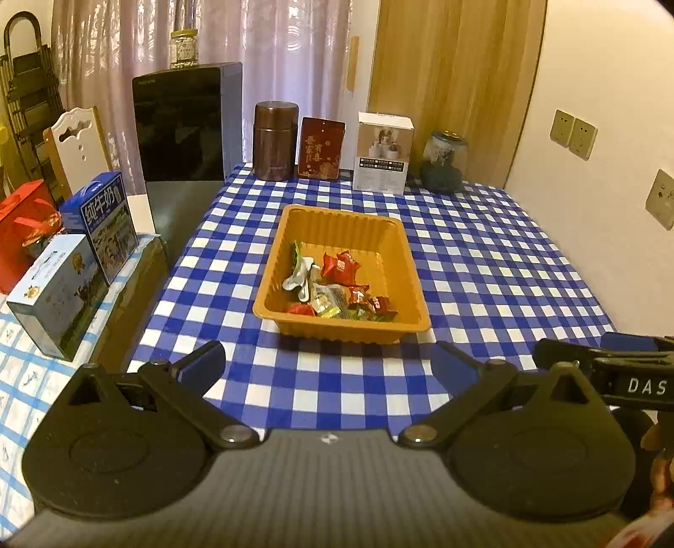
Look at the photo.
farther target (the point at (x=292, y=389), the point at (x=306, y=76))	the point at (x=306, y=76)
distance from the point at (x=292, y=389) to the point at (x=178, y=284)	26 centimetres
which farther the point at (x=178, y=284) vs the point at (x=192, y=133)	the point at (x=192, y=133)
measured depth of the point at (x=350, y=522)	4 centimetres
